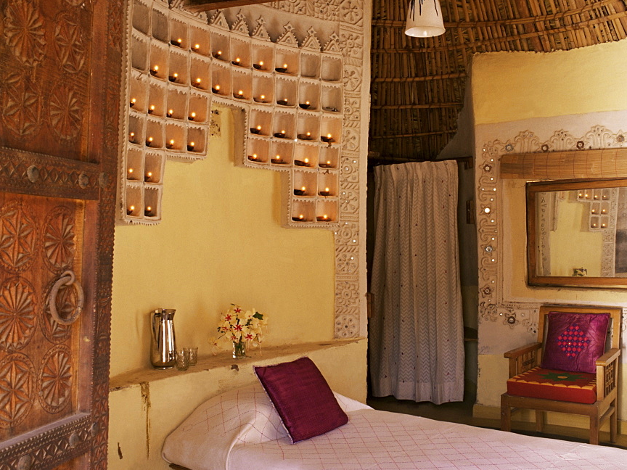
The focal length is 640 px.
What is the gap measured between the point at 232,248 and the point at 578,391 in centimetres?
232

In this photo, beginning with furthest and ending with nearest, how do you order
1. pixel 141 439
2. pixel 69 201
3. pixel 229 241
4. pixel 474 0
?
pixel 474 0
pixel 229 241
pixel 141 439
pixel 69 201

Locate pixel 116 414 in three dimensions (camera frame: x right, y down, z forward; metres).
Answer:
(-0.89, 0.81, 2.93)

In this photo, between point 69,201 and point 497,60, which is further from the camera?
point 497,60

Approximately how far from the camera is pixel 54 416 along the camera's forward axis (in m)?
1.51

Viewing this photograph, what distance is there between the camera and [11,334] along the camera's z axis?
1393mm

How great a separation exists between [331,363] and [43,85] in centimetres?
310

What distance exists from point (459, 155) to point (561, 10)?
60.4 inches

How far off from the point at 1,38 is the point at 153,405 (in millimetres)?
2154

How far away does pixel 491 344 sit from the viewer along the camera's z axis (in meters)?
5.01

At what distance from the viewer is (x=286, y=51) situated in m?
4.20

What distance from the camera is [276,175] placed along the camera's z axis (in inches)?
168

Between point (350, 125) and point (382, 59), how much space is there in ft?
4.22

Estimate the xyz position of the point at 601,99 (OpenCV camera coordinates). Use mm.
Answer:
(2077, -977, 4601)

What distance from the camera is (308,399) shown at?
130 inches

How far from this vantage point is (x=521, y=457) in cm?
287

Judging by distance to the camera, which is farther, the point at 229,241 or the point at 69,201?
the point at 229,241

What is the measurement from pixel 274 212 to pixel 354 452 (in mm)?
1762

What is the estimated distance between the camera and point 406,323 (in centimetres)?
554

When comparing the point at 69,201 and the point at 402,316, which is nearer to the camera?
the point at 69,201

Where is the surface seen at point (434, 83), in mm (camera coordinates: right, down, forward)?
(1055, -1321, 5597)

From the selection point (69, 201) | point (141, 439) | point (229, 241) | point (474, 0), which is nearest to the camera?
point (69, 201)

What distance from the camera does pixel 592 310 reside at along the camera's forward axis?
460 centimetres
